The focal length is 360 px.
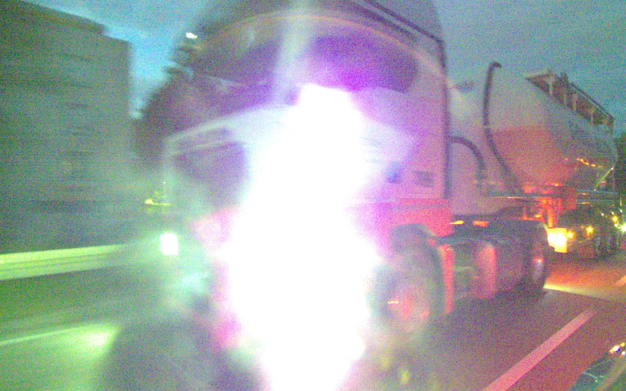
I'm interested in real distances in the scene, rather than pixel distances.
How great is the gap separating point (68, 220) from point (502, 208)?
1002 inches

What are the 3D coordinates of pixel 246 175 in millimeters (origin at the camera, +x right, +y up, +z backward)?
(-607, 174, -3242)

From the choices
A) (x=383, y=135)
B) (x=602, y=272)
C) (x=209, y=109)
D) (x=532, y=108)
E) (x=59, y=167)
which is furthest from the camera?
(x=59, y=167)

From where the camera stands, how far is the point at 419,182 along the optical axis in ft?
11.1

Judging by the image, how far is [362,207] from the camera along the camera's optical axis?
2906 millimetres

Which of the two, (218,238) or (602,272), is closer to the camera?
(218,238)

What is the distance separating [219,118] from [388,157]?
189 centimetres

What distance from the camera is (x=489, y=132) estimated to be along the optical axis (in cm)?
614

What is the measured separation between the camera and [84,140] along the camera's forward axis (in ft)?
87.8

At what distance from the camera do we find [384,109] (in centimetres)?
304

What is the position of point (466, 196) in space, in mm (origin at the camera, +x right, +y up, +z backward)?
(2501, -11, -5905)

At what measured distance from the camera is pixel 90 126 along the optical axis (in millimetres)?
27095

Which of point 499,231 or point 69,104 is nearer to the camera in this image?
point 499,231

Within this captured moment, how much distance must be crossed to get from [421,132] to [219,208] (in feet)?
7.10

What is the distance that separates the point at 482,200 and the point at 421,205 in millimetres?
3217

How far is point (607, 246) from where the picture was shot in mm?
9135

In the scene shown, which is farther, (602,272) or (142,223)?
(602,272)

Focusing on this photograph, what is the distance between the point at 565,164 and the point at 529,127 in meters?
1.64

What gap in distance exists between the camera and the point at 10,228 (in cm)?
2138

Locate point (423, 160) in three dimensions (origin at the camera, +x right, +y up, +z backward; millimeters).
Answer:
(1057, 325, -3438)

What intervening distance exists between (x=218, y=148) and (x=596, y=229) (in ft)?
28.3

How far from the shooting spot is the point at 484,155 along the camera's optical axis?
5.83 meters

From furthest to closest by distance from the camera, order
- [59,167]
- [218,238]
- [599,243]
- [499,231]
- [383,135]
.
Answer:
[59,167] > [599,243] > [499,231] > [218,238] > [383,135]
